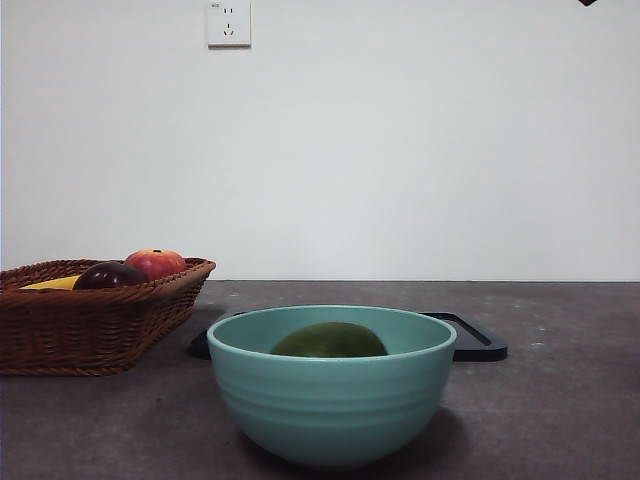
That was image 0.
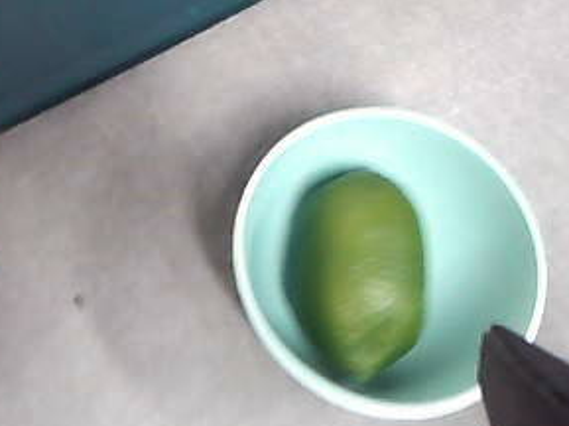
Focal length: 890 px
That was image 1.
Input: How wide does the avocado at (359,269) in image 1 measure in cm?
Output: 5.1 cm
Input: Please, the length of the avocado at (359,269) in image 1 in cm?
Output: 8.4 cm
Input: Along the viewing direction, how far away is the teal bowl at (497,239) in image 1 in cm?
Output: 35.9 cm
